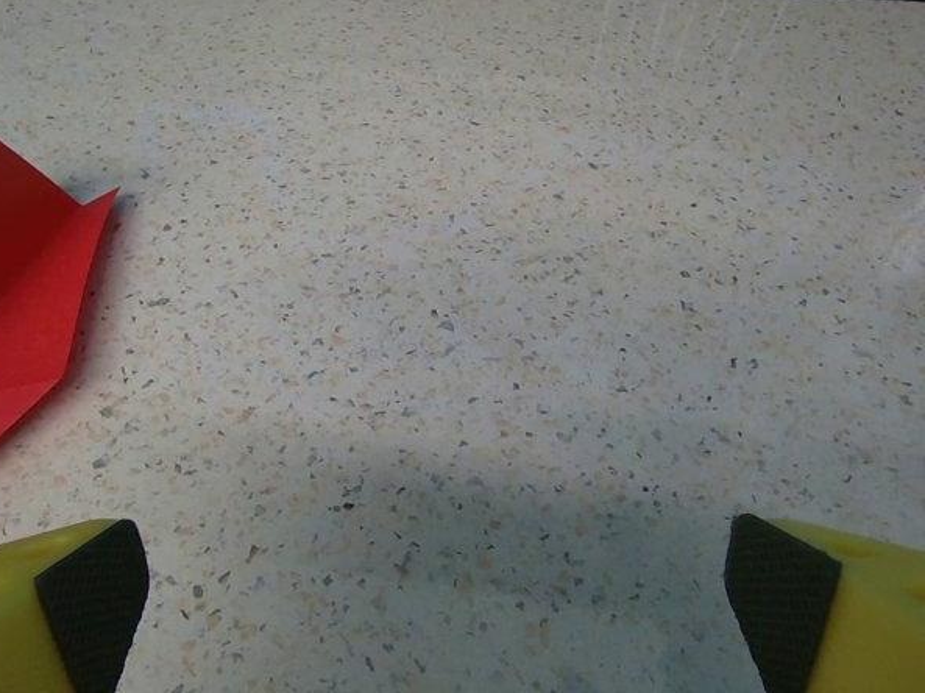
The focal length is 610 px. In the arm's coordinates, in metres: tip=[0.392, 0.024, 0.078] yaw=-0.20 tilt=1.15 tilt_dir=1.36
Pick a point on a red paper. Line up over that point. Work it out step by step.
Red paper: pixel (11, 244)
Where the gripper would land: (431, 652)
Error right in the picture ≈ -0.147 m
Error up in the picture ≈ 0.125 m
Picture right, in the arm's axes = (cos(yaw), sin(yaw)) = (cos(-0.20), sin(-0.20)) = (0.980, -0.199)
Picture up, in the arm's axes = (-sin(yaw), cos(yaw)) = (0.199, 0.980)
Move = error right × picture right + error up × picture up = -0.147 × (0.980, -0.199) + 0.125 × (0.199, 0.980) = (-0.119, 0.152) m
Target = tip + move = (0.392, 0.024) + (-0.119, 0.152) = (0.273, 0.176) m
Distance to move = √((-0.119)² + 0.152²) = 0.193 m
Lined up already (within 0.02 m)? 0.193 ≥ 0.02, so no
